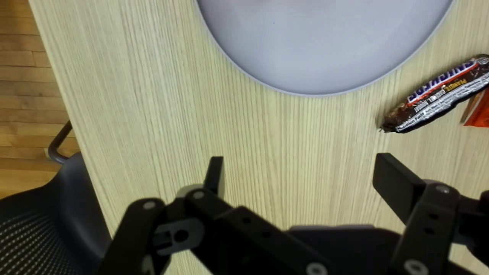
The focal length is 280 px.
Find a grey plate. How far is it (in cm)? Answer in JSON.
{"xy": [314, 47], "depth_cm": 30.9}
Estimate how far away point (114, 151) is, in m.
0.378
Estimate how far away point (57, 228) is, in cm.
68.8
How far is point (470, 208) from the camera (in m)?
0.108
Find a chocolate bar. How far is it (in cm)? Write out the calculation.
Location: (450, 89)
Opposite edges: (428, 81), (447, 112)
Size in the image = √((447 − 428)² + (112 − 81)²) = 36 px
Real size ≈ 3.9 cm
Distance from the camera = focal length × real size / size in the image = 280 × 3.9 / 36 = 30.3 cm
